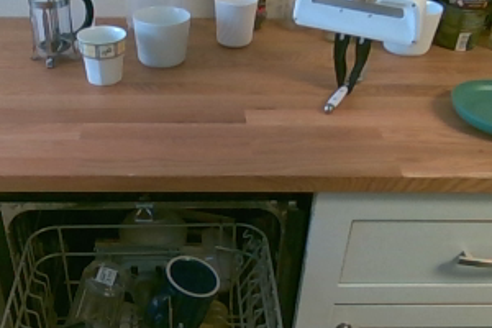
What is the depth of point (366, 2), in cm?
97.0
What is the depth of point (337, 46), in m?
1.036
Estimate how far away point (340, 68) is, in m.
1.053
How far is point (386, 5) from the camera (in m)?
0.959
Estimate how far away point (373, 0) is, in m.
0.964
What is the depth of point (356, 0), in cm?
97.6
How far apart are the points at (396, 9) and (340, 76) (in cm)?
13.9
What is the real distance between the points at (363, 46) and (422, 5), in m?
0.108
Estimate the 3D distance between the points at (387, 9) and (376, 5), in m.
0.018
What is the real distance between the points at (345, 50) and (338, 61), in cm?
2.2
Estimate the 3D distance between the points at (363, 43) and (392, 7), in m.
0.072
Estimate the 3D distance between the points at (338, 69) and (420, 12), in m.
0.158
